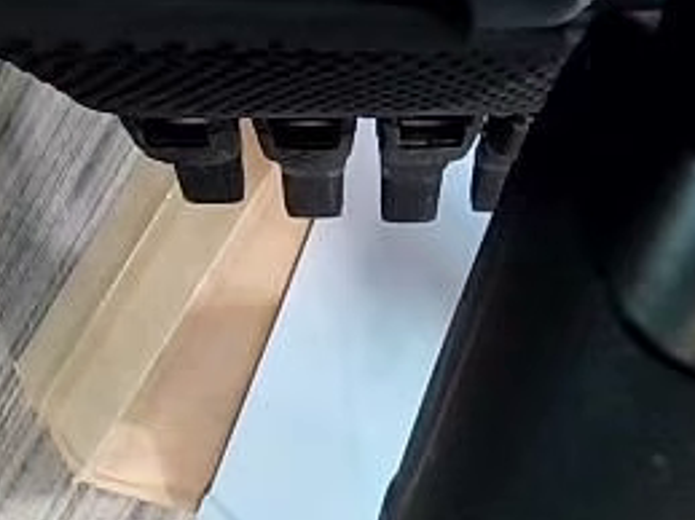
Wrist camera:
Q1. So how far away from us is the spot at column 143, row 432 in this picture?
1. 1.42 meters 2. 0.58 meters 3. 0.37 meters 4. 0.91 meters
A1. 2.

Q2. For this image, determine the depth of the spot at column 398, row 84.
1. 0.02 meters 2. 0.04 meters 3. 0.01 meters 4. 0.08 meters
A2. 4.

Q3. How much distance separates the camera from the spot at column 516, row 229?
1. 0.06 meters 2. 0.02 meters 3. 0.03 meters 4. 0.01 meters
A3. 1.

Q4. Find the distance between the spot at column 269, row 44 and the camera.
1. 0.06 meters 2. 0.10 meters
A4. 1.

Q5. What's the range from the camera to the spot at column 181, row 148?
1. 0.14 meters 2. 0.04 meters 3. 0.07 meters
A5. 1.

Q6. what depth is the spot at column 154, row 234 at
1. 0.62 meters 2. 0.31 meters
A6. 1.

Q7. Tell me the distance from the viewpoint to the spot at column 207, row 507.
1. 0.28 meters 2. 0.62 meters
A7. 2.

Q8. How far is it from the spot at column 207, row 507 over to the spot at column 154, row 234?
1. 0.21 meters 2. 0.38 meters
A8. 1.

